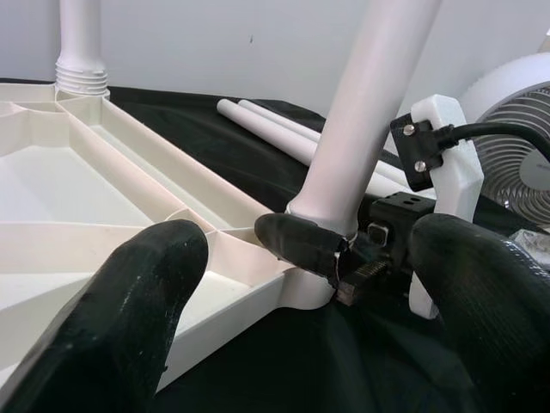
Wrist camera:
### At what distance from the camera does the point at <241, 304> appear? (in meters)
0.182 m.

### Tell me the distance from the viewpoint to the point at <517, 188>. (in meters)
0.564 m.

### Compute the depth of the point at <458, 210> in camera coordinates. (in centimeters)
17.7 cm.

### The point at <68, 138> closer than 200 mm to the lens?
No.

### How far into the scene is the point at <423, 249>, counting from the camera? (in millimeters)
93 mm.

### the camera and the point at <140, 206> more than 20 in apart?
No.

